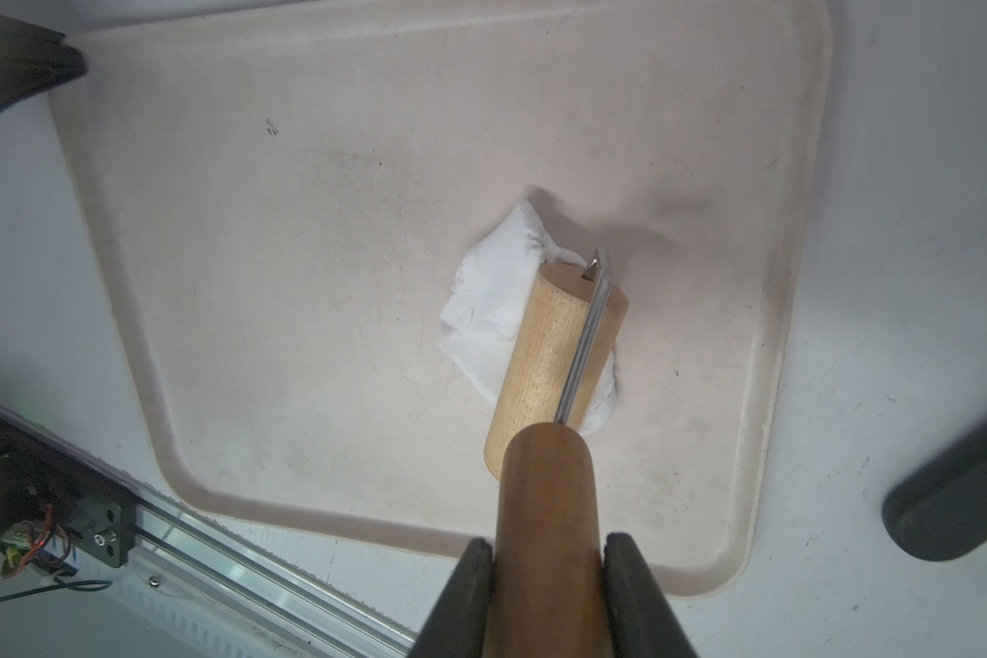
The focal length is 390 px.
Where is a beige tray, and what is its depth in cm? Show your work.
Location: (304, 264)
Opposite edges: (72, 181), (794, 290)
Apparent size = sqrt((794 - 72)^2 + (290 - 181)^2) = 730 px
Physical size: about 38.5 cm
Distance from the camera = focal length * physical size / apparent size = 390 * 38.5 / 730 = 20.6 cm
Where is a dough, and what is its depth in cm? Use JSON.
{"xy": [487, 301], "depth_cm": 18.4}
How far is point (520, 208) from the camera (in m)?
0.173
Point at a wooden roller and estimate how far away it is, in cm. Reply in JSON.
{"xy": [550, 349], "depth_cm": 15.2}
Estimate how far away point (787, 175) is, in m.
0.154
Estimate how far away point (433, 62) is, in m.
0.169
